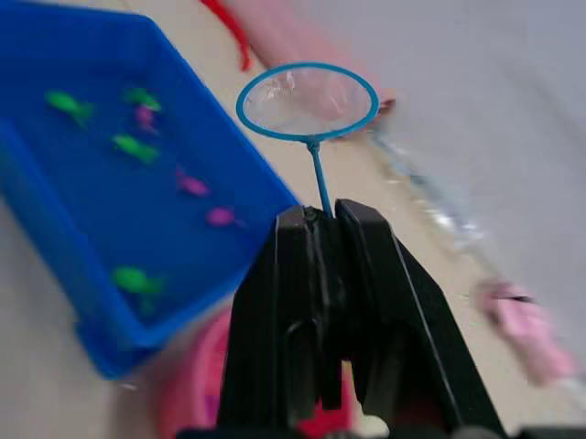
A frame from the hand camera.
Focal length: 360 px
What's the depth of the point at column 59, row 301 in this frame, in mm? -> ~233 millimeters
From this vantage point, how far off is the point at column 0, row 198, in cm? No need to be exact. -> ~24 centimeters
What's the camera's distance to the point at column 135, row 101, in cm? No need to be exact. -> ~35 centimeters
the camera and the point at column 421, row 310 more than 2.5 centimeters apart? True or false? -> true
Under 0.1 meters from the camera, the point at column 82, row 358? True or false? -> false
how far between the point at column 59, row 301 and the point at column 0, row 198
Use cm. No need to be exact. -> ~8 centimeters
